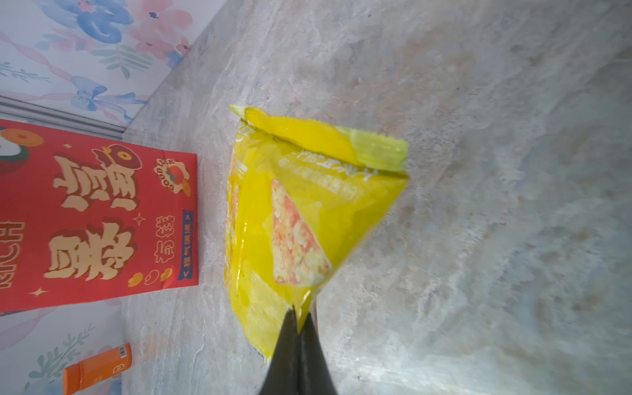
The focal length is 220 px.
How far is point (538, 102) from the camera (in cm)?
13.6
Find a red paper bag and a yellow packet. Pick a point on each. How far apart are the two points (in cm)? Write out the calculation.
Red paper bag: pixel (99, 200), depth ≈ 24.5 cm
Yellow packet: pixel (319, 178), depth ≈ 8.2 cm
Gap in the image plane ≈ 22.8 cm
Depth gap = 24.5 − 8.2 = 16.3 cm
Straight-line distance = √(gap in the image plane² + depth gap²) = √(22.8² + 16.3²) = 28.0 cm
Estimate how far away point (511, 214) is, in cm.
14.0
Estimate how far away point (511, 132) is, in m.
0.142
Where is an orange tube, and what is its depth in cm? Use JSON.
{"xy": [95, 369], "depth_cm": 47.7}
